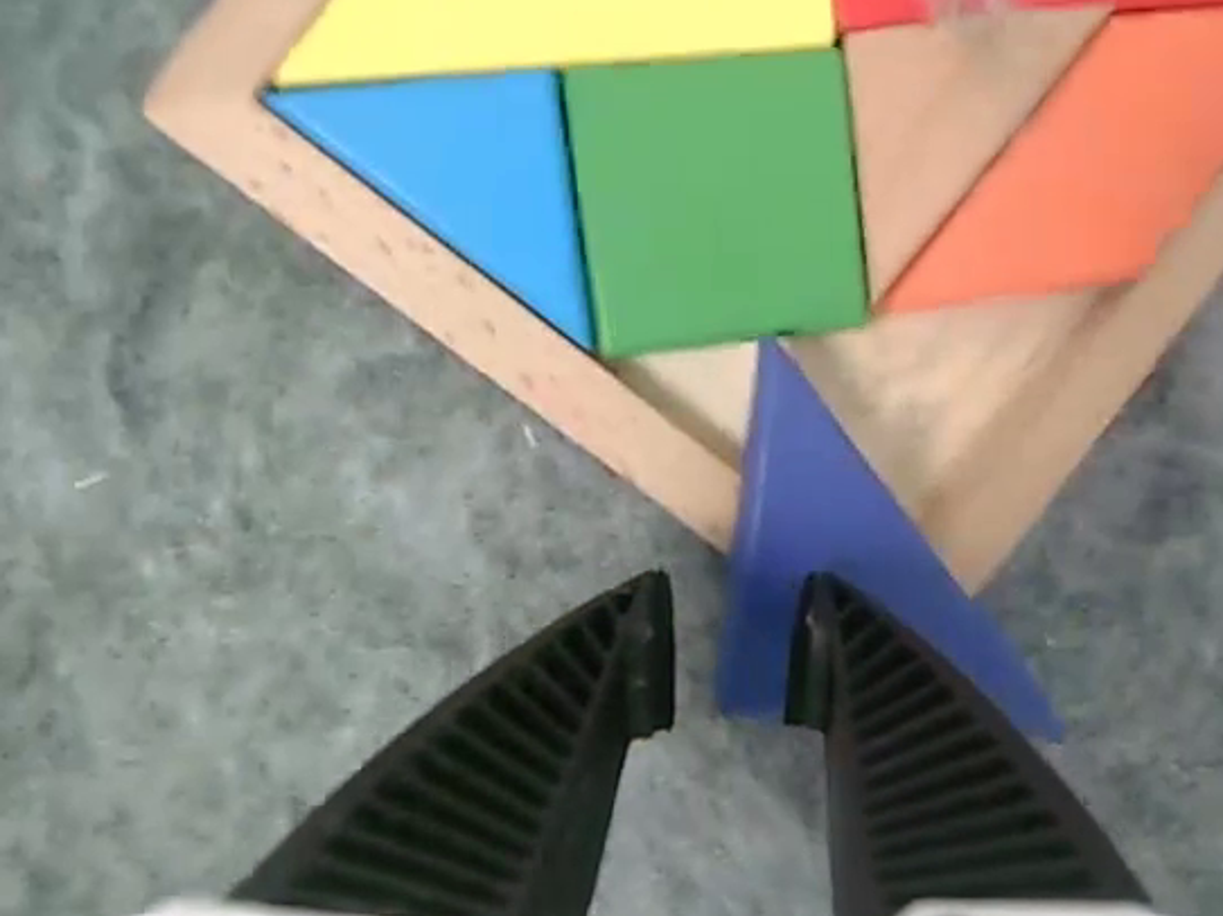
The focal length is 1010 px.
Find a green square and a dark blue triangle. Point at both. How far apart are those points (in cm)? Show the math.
Green square: pixel (714, 163), depth: about 13.0 cm
Dark blue triangle: pixel (820, 513), depth: about 13.6 cm
Difference across the image: about 4.7 cm
Depth difference = 13.6 - 13.0 = 0.6 cm
Total distance = sqrt(difference across the image^2 + depth difference^2) = sqrt(4.7^2 + 0.6^2) = 4.7 cm
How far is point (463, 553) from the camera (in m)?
0.142
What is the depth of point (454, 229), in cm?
12.7
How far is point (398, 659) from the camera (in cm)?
14.2
